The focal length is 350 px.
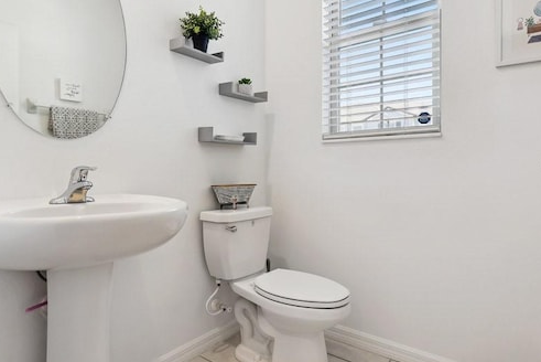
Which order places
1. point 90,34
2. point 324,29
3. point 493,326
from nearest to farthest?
point 90,34, point 493,326, point 324,29

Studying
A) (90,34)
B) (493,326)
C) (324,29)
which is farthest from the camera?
(324,29)

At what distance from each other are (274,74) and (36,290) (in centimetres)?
167

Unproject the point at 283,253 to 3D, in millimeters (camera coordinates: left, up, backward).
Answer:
(-78, -445, -2182)

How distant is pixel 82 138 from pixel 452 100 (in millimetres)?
1603

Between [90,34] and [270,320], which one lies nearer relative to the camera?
[90,34]

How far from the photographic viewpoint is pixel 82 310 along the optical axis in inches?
43.2

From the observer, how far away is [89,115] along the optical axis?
1.32 m

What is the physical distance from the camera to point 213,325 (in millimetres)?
1915

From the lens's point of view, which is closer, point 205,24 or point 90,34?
point 90,34

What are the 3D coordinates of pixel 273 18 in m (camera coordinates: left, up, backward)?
(-0.02, 1.04, -2.17)

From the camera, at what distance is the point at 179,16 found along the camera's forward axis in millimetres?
1641

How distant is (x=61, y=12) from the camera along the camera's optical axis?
48.7 inches

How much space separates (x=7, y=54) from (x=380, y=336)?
204 centimetres

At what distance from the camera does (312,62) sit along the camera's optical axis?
2028 mm

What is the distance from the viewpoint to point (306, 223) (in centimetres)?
209

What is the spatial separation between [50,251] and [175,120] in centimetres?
95

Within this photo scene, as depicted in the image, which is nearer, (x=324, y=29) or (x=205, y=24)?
(x=205, y=24)

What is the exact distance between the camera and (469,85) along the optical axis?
5.15ft

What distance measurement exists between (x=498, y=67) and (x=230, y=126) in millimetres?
1297

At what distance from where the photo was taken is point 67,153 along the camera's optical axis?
49.8 inches

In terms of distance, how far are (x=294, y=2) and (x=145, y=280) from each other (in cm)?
176

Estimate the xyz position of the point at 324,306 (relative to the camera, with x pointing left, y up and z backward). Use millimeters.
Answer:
(-214, -500, -1430)
